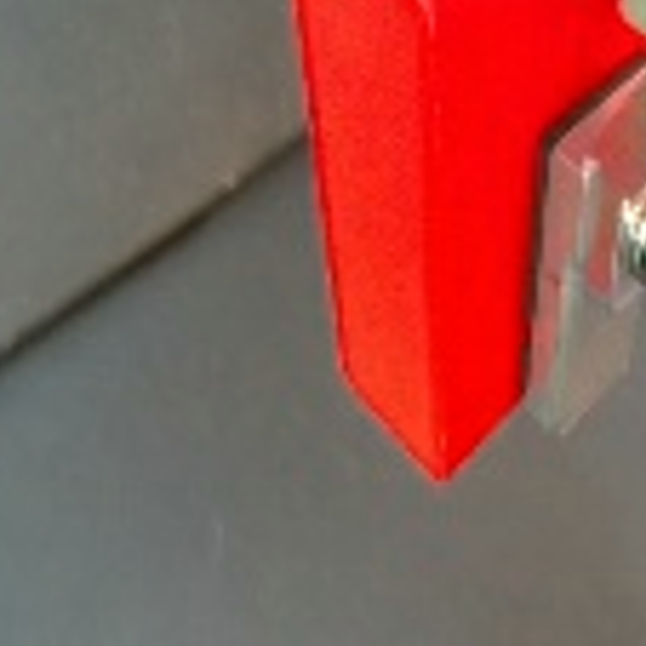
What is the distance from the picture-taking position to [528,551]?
0.879 feet

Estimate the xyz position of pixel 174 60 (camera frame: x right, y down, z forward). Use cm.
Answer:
(-5.1, -6.9, 34.2)

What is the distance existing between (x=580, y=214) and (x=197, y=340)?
222 millimetres

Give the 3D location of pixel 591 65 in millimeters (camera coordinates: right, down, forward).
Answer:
(36, -25, 119)

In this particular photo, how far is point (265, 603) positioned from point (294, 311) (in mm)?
88

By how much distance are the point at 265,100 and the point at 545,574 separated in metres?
0.175

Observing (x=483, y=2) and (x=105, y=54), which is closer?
(x=483, y=2)

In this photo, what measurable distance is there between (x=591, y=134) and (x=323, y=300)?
0.216m

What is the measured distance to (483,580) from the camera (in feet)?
0.868

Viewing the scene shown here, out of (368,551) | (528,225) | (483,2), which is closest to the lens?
(483,2)

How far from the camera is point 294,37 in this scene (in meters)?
0.360

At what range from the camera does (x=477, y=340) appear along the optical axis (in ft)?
0.427

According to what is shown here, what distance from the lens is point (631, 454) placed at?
28.2 cm

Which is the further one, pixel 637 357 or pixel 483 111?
pixel 637 357

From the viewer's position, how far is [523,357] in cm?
14.0

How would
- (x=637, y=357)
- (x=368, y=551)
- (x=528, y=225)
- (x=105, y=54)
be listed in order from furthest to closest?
1. (x=105, y=54)
2. (x=637, y=357)
3. (x=368, y=551)
4. (x=528, y=225)

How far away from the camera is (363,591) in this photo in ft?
0.875

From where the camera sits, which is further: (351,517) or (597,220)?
(351,517)

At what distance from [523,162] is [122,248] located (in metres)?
0.236

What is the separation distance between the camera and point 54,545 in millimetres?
286

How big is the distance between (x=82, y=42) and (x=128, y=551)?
0.134 meters

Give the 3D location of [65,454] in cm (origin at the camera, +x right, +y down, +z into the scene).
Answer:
(-8.3, 3.3, 30.3)

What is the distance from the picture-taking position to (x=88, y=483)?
297mm
